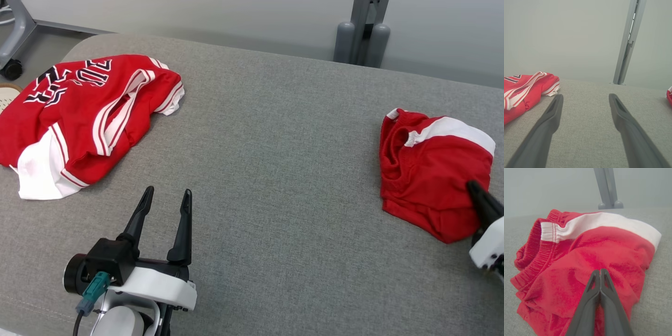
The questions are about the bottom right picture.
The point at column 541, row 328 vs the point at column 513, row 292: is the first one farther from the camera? No.
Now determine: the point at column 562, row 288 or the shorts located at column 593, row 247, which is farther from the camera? The shorts located at column 593, row 247.
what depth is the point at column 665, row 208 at 22cm.
